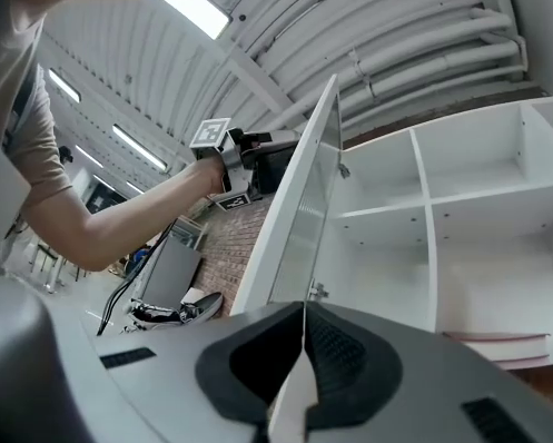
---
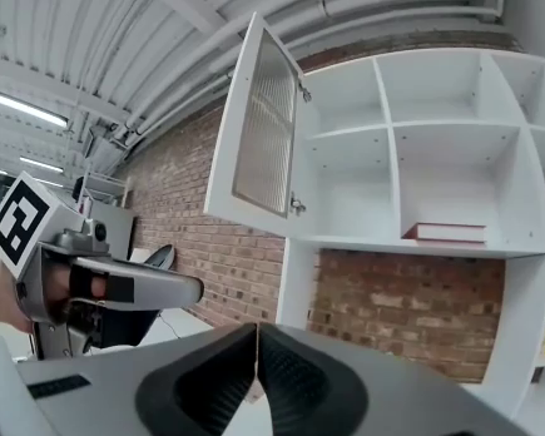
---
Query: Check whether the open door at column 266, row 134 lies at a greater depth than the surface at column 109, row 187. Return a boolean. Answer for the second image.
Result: False
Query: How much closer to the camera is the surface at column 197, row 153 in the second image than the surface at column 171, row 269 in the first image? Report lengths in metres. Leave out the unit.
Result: 0.4
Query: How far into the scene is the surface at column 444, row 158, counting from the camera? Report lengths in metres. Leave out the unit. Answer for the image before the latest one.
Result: 0.4
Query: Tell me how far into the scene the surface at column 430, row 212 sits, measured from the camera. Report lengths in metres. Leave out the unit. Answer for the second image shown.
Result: 0.6
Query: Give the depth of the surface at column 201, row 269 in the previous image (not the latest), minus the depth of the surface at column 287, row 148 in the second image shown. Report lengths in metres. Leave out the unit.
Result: 1.6
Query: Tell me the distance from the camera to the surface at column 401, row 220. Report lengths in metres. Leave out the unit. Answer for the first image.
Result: 0.4
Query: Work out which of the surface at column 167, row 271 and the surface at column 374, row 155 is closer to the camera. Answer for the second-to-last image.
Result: surface at column 374, row 155
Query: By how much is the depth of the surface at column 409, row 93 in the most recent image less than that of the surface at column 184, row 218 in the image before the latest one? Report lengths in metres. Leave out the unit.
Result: 2.1
